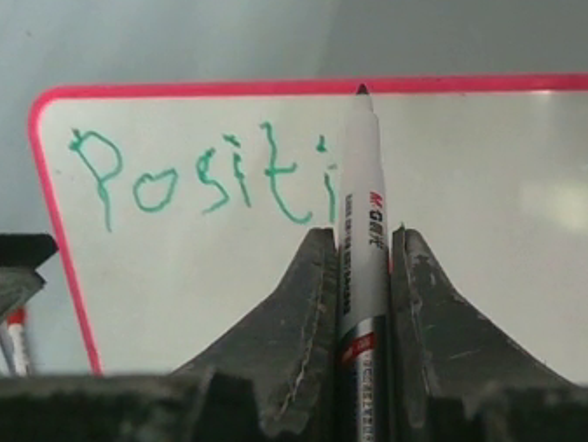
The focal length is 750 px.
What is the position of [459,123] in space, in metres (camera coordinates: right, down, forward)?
(0.061, -0.036, 0.269)

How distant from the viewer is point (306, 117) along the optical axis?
29.7 cm

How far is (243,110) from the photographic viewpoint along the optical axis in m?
0.309

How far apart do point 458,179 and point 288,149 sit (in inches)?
2.79

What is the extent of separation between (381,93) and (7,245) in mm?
289

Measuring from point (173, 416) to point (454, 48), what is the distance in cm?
55.5

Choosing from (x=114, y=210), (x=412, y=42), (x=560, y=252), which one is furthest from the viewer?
(x=412, y=42)

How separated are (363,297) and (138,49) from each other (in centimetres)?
62.7

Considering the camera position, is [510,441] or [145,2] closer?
[510,441]

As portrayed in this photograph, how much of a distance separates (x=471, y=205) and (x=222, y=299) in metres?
0.132

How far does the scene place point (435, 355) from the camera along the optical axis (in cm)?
8.3

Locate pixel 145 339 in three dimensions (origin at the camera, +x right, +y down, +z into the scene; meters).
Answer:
(-0.073, 0.058, 0.392)

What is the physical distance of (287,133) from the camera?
30.4 centimetres

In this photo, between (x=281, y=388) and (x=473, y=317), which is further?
(x=473, y=317)

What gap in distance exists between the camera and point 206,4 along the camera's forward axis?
68.2 centimetres

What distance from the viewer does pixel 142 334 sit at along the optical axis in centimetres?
39.1

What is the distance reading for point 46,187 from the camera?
0.378 meters

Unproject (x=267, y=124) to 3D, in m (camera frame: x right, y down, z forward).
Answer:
(-0.010, -0.039, 0.307)

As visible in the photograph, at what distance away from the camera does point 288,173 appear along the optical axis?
0.312 meters

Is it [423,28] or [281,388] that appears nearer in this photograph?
[281,388]

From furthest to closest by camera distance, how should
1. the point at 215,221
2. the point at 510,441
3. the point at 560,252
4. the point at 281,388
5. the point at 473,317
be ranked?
the point at 215,221, the point at 560,252, the point at 473,317, the point at 281,388, the point at 510,441

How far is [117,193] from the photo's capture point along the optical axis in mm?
358

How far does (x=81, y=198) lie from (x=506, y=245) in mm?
203
